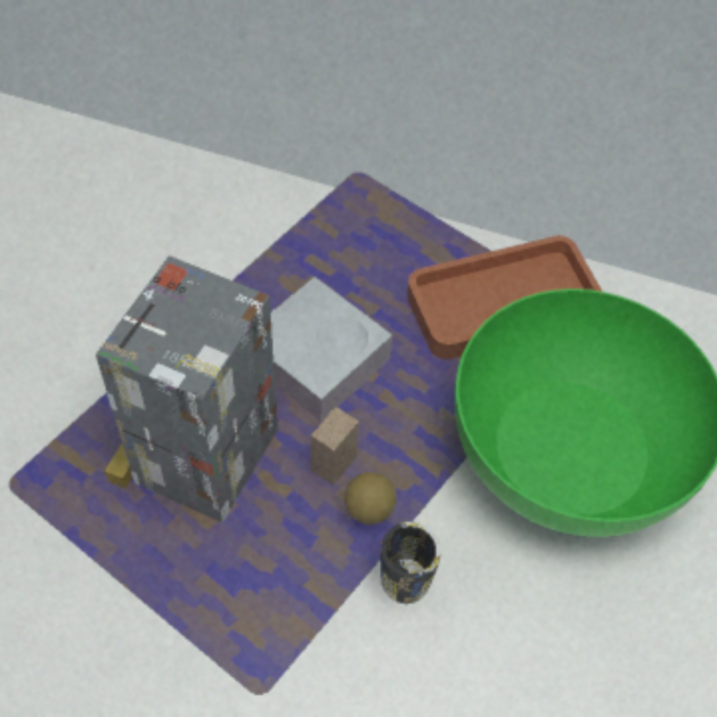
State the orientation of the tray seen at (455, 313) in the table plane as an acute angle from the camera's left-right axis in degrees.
roughly 18°

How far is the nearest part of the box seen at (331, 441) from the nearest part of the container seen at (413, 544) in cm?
roughly 7 centimeters

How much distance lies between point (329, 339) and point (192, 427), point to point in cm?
roughly 21 centimeters

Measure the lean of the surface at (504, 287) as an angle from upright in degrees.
roughly 90°

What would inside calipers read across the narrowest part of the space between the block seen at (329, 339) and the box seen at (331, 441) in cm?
roughly 2 centimeters

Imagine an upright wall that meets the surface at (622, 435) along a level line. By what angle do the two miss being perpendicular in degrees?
roughly 0°

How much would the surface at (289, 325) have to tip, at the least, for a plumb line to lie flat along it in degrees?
roughly 90°

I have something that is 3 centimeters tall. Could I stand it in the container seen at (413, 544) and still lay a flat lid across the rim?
yes

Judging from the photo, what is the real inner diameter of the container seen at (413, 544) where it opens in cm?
roughly 4 centimeters

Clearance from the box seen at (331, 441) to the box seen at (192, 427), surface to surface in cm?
roughly 4 centimeters

